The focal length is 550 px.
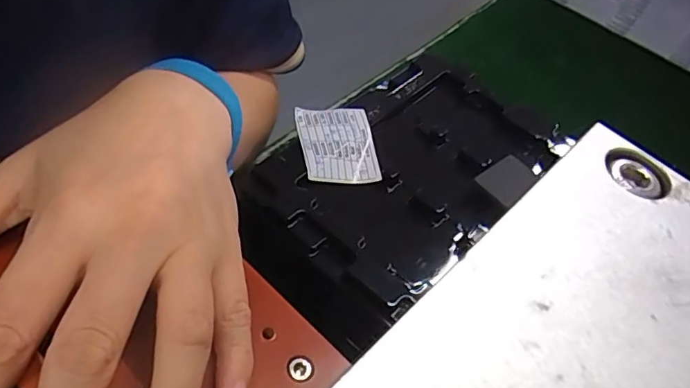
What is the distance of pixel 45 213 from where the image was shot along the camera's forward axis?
0.539ft

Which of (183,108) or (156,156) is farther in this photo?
(183,108)

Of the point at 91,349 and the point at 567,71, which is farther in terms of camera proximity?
the point at 567,71

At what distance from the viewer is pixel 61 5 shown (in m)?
0.206

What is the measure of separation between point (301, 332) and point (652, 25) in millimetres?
594

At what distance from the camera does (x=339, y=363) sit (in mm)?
198

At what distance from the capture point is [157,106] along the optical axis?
211 millimetres

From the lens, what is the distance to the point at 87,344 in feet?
0.480

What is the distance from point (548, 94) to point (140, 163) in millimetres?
471

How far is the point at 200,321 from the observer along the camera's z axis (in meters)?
0.159

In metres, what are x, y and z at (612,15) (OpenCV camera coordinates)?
(0.297, -0.199, 0.630)

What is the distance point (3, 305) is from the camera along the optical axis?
15.0 cm

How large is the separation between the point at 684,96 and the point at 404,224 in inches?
18.63

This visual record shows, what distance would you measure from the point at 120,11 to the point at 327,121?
0.157 metres

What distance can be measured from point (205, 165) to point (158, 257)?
0.167 feet

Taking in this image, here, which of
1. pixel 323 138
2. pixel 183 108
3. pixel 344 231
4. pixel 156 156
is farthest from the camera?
pixel 323 138

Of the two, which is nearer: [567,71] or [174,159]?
[174,159]

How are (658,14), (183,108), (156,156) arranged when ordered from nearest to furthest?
(156,156) → (183,108) → (658,14)

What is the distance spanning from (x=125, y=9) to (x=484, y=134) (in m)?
0.272

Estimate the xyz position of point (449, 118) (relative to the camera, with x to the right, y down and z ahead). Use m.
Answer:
(0.082, -0.060, 0.440)

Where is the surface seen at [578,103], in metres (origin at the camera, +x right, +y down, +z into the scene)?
(0.239, -0.093, 0.579)

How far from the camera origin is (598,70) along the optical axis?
617 mm

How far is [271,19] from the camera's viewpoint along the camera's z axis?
35.6cm
